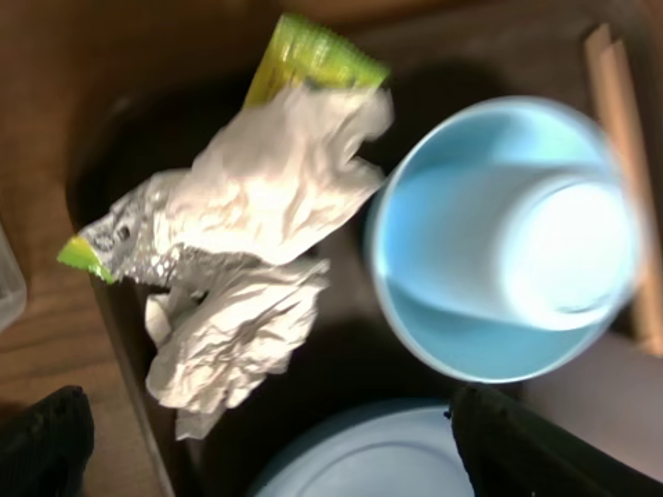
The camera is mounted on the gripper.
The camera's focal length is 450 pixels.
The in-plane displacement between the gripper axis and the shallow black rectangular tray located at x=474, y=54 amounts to 10cm to the right and 6cm up.
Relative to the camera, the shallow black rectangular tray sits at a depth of 23cm.
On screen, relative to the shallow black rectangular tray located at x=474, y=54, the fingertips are lower.
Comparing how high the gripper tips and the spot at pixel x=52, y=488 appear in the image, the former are higher.
